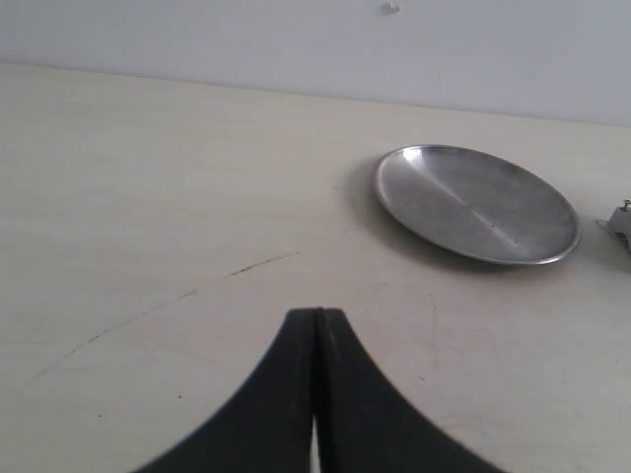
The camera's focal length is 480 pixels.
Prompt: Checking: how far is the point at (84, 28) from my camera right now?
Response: 62.2 cm

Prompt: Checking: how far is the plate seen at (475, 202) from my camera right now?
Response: 50.4 cm

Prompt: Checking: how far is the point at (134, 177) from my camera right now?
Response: 46.5 cm

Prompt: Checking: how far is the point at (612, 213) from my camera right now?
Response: 50.6 cm

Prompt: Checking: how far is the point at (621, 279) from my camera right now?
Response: 43.4 cm

